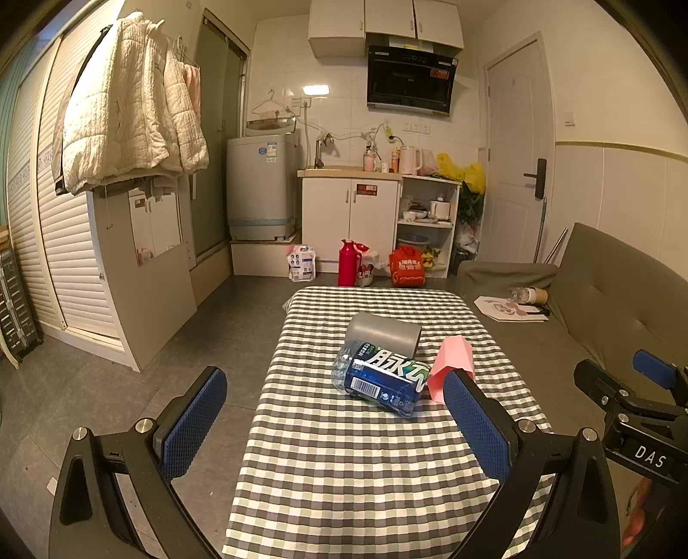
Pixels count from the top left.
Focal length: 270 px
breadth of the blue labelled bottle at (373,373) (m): 0.064
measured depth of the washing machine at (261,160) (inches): 63.9
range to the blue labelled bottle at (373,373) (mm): 289
